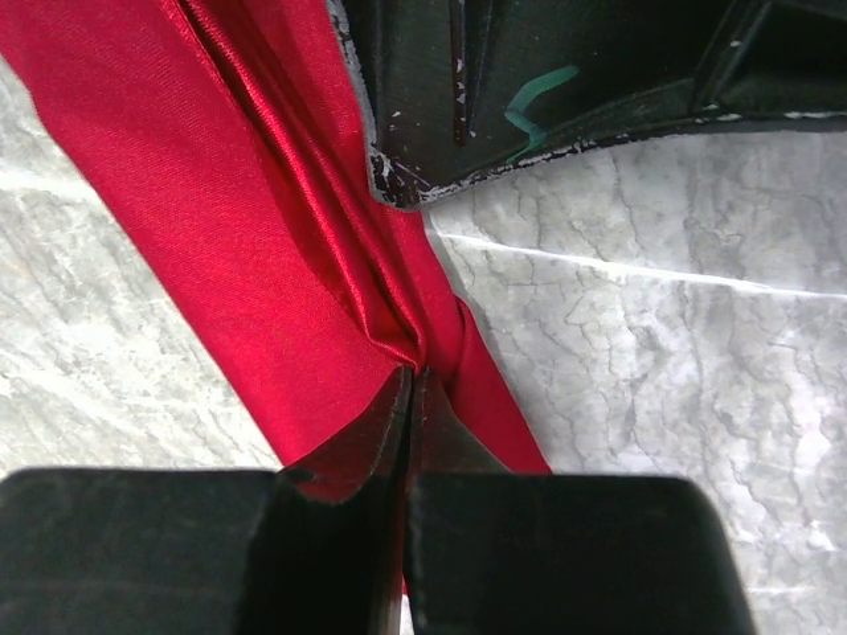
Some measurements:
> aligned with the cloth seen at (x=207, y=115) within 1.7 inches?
nope
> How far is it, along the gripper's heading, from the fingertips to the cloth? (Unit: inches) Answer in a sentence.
I'd say 2.0 inches.
